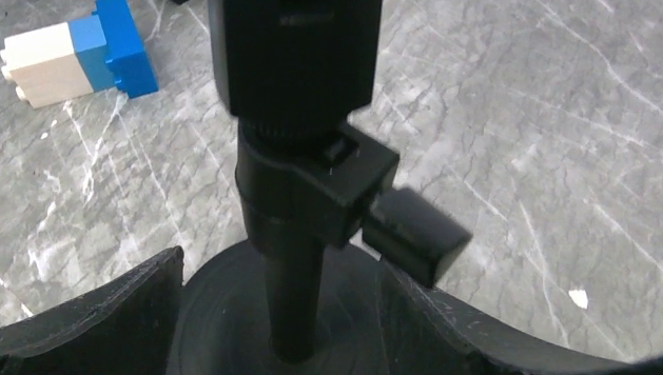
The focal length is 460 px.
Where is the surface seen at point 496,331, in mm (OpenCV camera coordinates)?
(31, 27, 86)

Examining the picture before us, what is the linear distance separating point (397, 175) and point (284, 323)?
13.6cm

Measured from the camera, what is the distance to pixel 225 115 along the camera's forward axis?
278 mm

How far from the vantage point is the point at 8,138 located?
0.259m

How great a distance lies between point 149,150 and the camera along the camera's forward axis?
0.852ft

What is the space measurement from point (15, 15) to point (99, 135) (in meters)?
0.153

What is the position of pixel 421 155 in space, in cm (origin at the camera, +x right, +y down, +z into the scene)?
(5.1, -1.8, 26.8)

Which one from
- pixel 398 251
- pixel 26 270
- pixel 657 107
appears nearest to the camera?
pixel 398 251

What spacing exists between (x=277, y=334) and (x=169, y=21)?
0.265 metres

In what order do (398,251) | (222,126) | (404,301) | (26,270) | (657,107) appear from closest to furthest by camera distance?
(398,251), (404,301), (26,270), (222,126), (657,107)

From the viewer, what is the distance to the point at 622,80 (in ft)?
1.027

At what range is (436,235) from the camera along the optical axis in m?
0.069

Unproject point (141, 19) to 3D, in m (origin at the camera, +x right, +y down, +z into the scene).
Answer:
(-0.140, -0.124, 0.329)

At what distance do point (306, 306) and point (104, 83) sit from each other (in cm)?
22.8

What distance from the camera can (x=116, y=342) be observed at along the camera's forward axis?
0.298 ft

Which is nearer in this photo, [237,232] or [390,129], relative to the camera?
[237,232]

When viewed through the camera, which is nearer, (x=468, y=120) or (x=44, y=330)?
(x=44, y=330)

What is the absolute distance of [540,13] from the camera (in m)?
0.353

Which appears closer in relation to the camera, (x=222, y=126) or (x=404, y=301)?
(x=404, y=301)

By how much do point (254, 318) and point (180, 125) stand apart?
0.449ft

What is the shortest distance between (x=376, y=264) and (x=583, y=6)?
0.280 metres

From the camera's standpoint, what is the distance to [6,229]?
225 millimetres

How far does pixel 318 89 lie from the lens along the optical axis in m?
0.059
